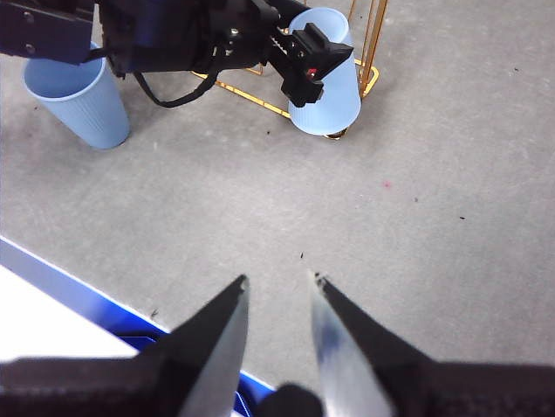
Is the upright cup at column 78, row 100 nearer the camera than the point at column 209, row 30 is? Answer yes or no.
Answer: no
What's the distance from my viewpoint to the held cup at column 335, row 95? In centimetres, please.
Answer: 40.3 centimetres
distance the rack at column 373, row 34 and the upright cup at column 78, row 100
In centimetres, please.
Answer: 30.1 centimetres
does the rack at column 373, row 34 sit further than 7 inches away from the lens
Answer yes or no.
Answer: yes
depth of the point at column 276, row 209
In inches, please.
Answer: 17.7 inches
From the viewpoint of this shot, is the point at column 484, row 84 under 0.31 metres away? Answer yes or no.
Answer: no
